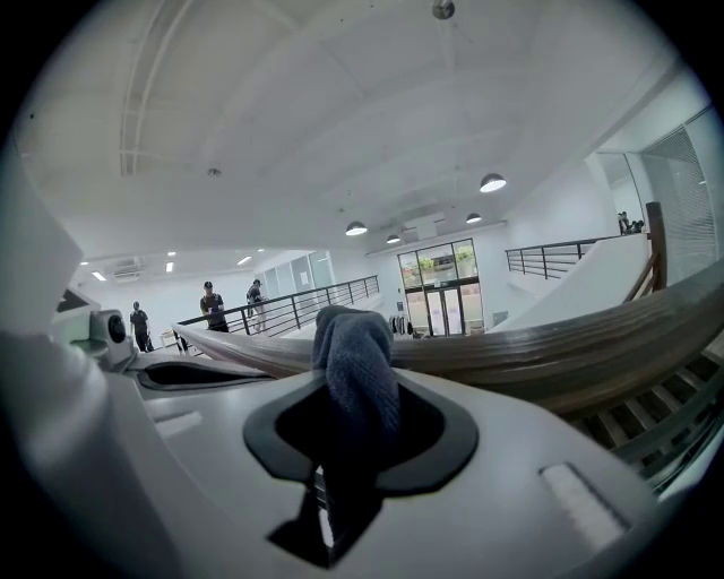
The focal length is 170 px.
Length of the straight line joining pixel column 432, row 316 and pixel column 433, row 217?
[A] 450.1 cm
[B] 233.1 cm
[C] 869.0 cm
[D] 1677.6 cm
[A]
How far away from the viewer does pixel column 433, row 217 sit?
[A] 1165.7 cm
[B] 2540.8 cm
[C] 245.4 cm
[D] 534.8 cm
[D]
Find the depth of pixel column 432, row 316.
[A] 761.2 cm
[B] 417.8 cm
[A]
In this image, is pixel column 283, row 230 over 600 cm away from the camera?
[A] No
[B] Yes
[A]
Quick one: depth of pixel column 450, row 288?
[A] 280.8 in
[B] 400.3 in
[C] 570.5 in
[A]
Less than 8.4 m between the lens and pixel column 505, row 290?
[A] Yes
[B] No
[A]
